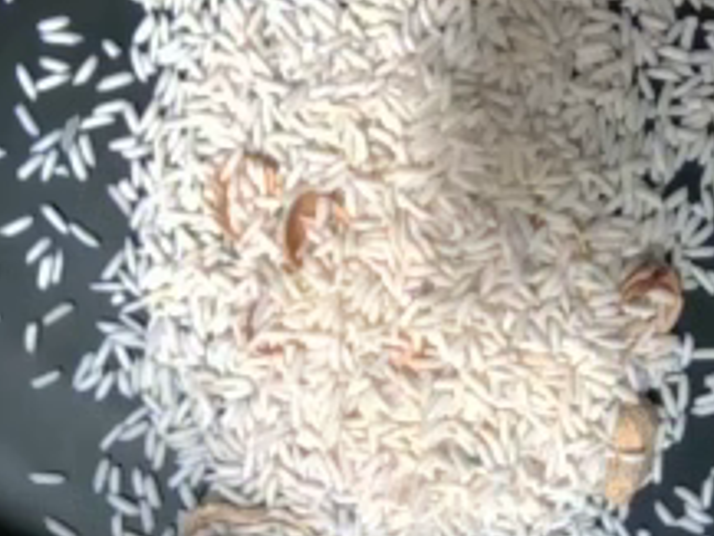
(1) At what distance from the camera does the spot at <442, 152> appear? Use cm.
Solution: The camera is 19.4 cm from the spot at <442, 152>.
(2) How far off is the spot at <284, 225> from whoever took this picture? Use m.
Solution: It's about 0.196 m away.
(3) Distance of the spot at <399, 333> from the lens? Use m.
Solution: Around 0.199 m.
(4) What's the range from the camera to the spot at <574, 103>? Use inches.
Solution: It's about 7.5 in away.
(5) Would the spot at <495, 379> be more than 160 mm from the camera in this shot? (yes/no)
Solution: yes
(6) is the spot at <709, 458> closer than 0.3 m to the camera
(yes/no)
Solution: yes
